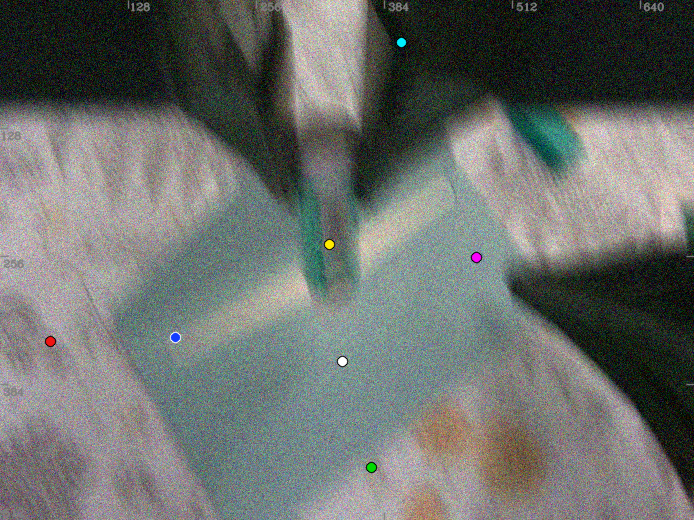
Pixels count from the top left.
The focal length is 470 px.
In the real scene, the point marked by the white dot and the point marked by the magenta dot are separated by 4.1 inches, point to point.
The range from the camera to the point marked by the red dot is 8.3 inches.
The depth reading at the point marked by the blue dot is 8.9 inches.
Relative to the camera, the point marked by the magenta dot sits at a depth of 11.2 inches.
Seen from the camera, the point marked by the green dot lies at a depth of 9.0 inches.
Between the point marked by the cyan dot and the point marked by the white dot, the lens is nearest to the point marked by the cyan dot.
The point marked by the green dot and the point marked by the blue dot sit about 4.5 inches from each other.
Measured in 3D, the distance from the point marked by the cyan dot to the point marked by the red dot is 8.4 inches.
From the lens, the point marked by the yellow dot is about 5.8 inches away.
